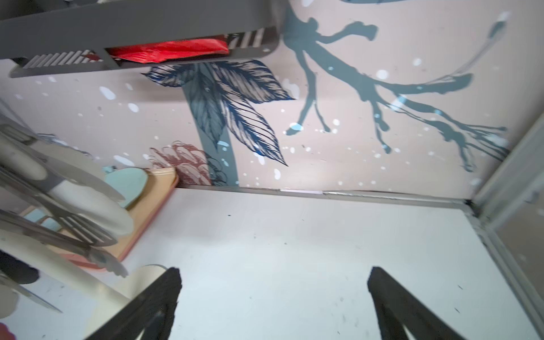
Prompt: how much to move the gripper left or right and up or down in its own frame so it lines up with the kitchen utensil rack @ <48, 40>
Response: left: 0.255 meters, up: 0.112 meters

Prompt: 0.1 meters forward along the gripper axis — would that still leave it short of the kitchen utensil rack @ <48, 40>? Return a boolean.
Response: true

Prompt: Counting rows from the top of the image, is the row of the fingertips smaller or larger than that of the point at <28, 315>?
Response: smaller

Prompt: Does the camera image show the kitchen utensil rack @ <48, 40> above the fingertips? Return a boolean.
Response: true

